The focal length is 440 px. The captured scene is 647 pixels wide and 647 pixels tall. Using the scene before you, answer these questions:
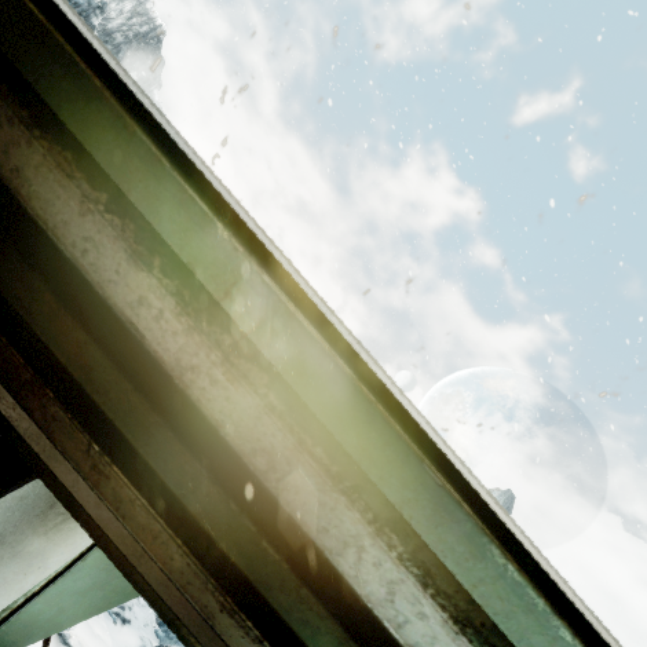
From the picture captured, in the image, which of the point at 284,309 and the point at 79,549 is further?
the point at 79,549

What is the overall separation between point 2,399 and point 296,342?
22.2 inches

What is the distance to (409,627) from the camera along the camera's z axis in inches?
24.4

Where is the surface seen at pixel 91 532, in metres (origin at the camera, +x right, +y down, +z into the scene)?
(-0.41, 0.37, 0.77)

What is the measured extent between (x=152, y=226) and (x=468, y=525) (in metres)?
0.54

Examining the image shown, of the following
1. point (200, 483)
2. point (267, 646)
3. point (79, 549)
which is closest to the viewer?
point (200, 483)

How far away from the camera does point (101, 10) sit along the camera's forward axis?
33597mm

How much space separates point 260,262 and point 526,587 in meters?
0.50

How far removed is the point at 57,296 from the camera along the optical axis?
2.07ft

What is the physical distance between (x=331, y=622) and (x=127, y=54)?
55.4m

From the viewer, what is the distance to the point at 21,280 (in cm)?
64

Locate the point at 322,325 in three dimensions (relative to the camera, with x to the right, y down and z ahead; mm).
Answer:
(-2, 2, 521)

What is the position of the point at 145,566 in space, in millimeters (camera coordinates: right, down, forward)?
(-307, 416, 752)

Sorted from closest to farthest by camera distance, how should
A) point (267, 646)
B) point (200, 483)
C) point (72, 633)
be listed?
point (200, 483), point (267, 646), point (72, 633)

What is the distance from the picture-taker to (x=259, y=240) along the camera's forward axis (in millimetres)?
512

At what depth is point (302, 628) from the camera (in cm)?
68

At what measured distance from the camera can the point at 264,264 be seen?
519mm

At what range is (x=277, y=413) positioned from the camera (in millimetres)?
578

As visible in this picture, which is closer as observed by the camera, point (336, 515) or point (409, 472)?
point (409, 472)

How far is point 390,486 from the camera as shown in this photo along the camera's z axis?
0.56m

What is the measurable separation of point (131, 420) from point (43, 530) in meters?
0.70

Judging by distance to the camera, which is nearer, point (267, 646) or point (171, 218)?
point (171, 218)

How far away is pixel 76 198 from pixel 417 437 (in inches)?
21.0
